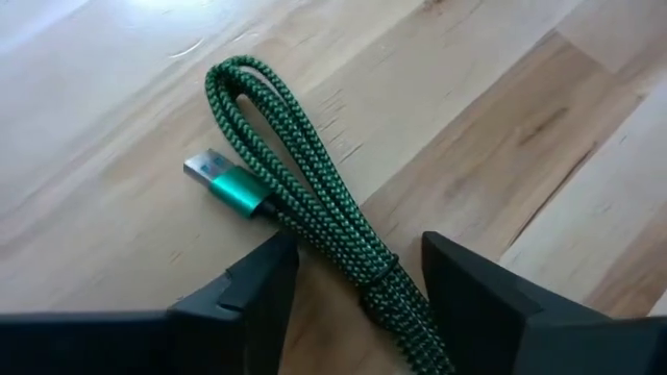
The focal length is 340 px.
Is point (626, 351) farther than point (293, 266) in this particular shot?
No

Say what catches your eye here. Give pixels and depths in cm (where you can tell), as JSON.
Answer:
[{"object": "green metal plug", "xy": [224, 180], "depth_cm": 9.7}, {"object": "green cable", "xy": [322, 183]}]

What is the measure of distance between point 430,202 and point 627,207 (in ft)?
0.21

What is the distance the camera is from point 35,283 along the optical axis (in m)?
0.10

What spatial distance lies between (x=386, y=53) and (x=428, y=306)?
82 mm

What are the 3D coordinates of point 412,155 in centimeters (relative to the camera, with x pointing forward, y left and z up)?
(10.7, -2.4, 1.1)

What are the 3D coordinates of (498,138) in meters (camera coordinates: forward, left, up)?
(0.109, -0.053, 0.017)

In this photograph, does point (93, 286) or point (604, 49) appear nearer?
point (93, 286)

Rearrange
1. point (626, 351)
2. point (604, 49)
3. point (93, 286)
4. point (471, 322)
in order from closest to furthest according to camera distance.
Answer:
point (626, 351) < point (471, 322) < point (93, 286) < point (604, 49)

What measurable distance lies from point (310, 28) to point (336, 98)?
2.8 cm

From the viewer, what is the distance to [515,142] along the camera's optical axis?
0.11 meters

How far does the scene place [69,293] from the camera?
0.10 metres

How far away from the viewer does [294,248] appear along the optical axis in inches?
3.76

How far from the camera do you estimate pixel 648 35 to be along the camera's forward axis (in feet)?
0.40

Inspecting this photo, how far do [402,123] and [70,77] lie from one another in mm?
114

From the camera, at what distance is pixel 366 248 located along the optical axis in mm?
94

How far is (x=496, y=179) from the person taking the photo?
0.11 metres

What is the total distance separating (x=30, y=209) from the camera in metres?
0.10
